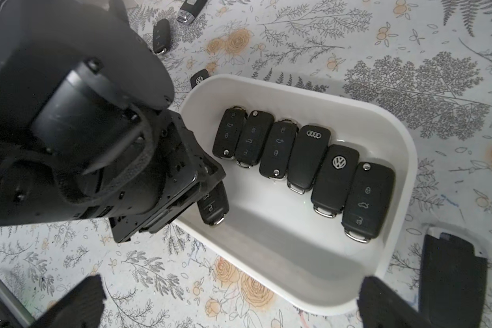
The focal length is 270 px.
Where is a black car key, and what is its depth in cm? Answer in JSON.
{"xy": [340, 162], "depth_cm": 26.4}
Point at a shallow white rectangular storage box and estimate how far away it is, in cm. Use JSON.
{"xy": [290, 247], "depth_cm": 27.6}
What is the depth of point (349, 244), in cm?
25.4
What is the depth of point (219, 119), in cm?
36.3
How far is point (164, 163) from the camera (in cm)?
21.4
